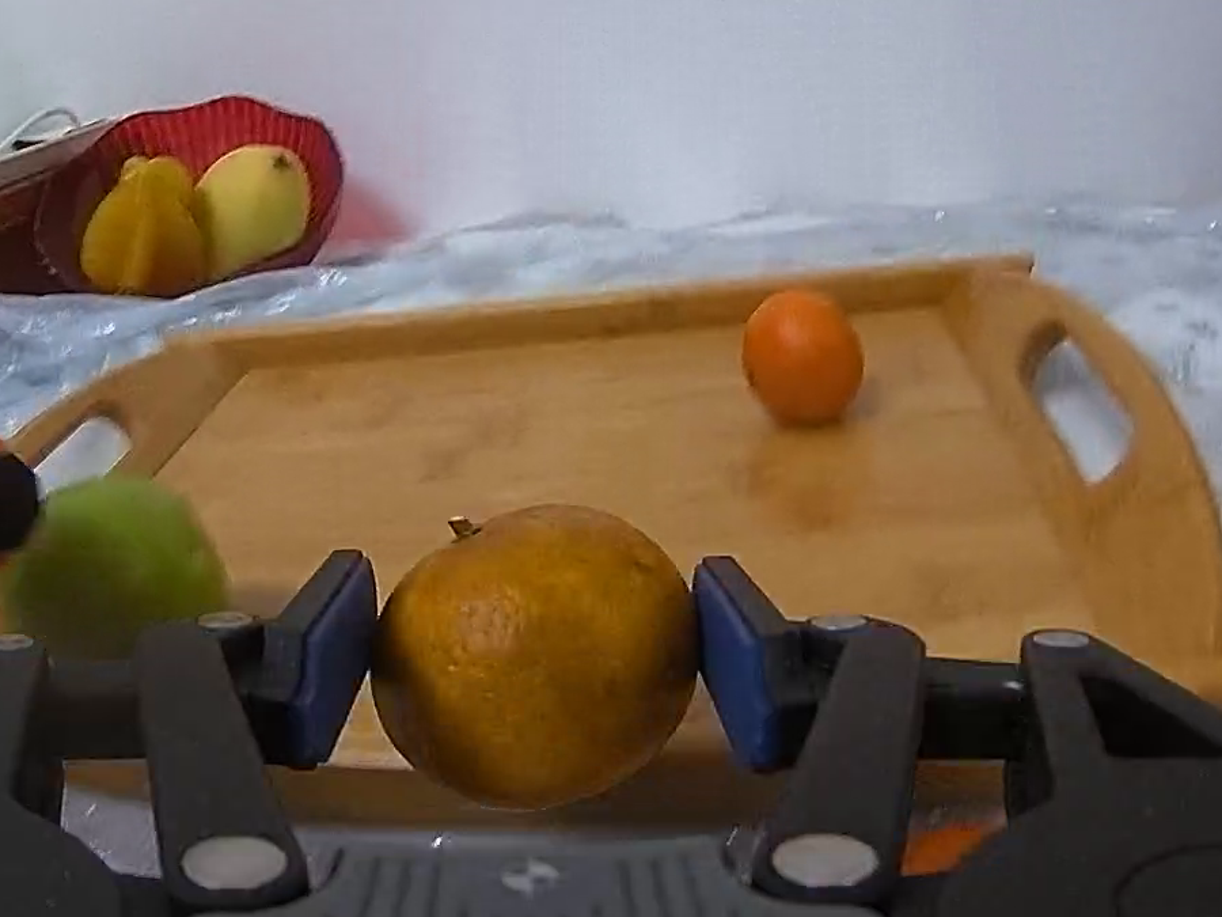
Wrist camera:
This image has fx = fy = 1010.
Operator: To touch the small orange at x=801, y=360 and then the green apple, should the gripper travel to the left or right?
Robot: Left.
Operator: Suppose the robot picks up the small orange at x=801, y=360, then the green apple. Which way does its hand move between the picks, right or left?
Robot: Left.
Operator: With pixel rows counted downward from the top edge, which has the larger row number, the small orange at x=801, y=360 or the green apple?
Robot: The green apple.
